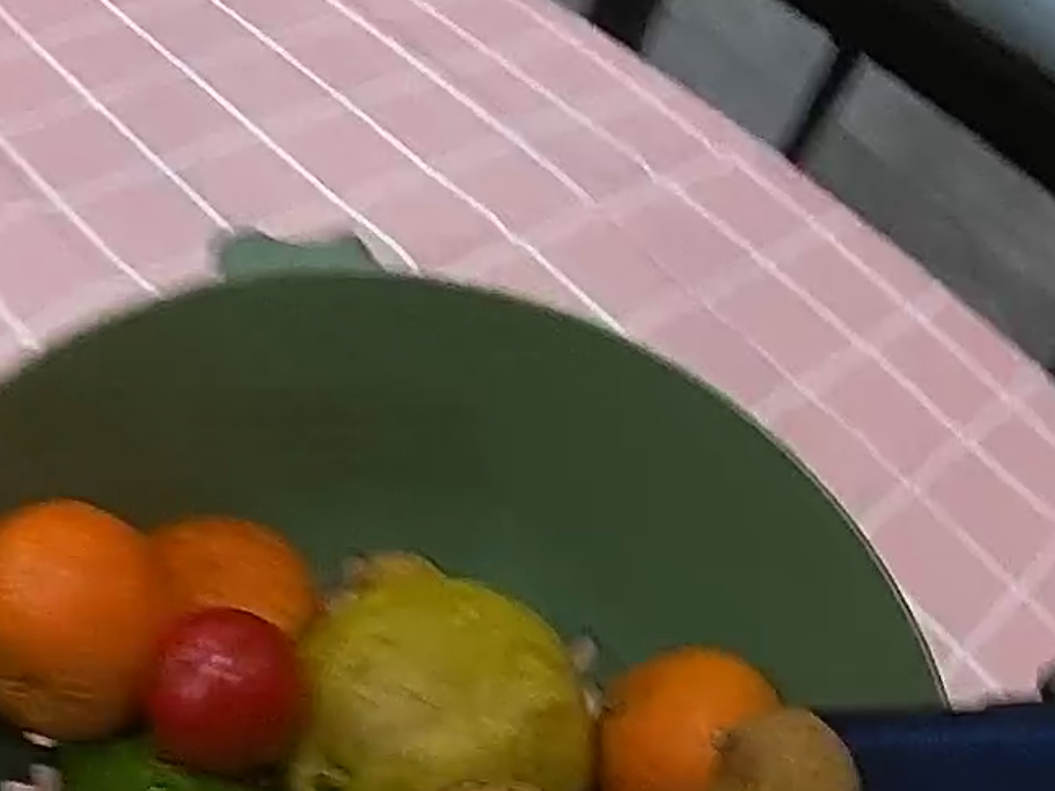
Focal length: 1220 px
The green bowl at x=485, y=434 remains still. In the picture, must the small round glossy red tomato at x=230, y=692 travel down or up to get to it?
=> up
With the green bowl at x=485, y=434 as the goal, is the required motion of the small round glossy red tomato at x=230, y=692 to the left or to the right in the image?
=> right
Would the robot find the small round glossy red tomato at x=230, y=692 narrow enough for its fingers, which open to 6 centimeters? Yes or no?
=> yes
